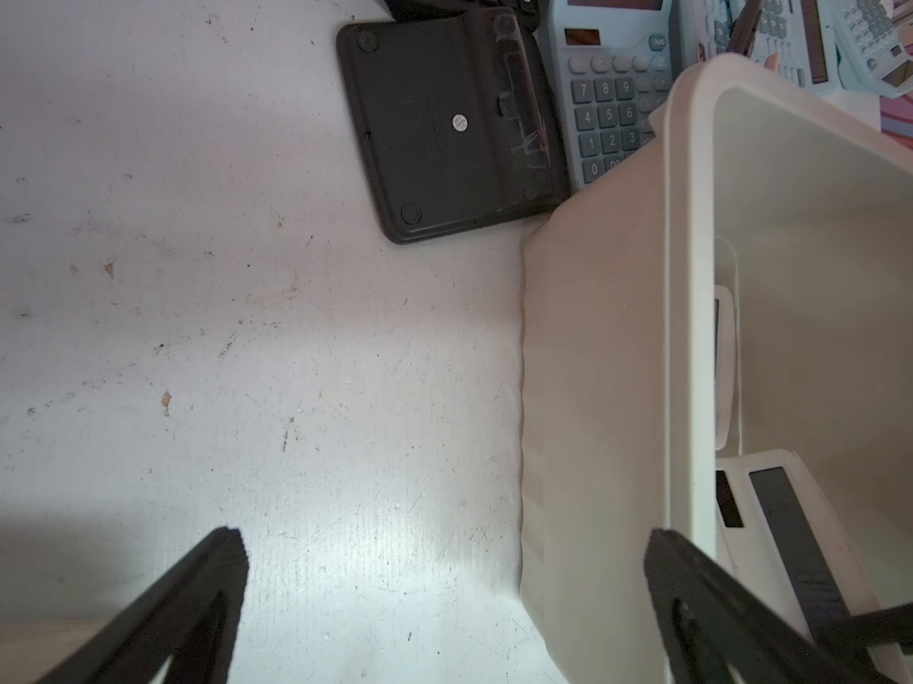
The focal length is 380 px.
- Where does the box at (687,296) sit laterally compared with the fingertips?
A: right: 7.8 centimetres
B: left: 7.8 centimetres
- A
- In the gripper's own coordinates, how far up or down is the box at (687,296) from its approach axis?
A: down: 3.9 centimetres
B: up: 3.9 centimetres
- B
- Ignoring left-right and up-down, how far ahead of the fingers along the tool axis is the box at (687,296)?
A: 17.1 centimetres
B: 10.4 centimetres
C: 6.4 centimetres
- C
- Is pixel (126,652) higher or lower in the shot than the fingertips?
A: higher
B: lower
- B
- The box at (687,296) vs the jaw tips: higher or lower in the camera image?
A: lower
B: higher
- B
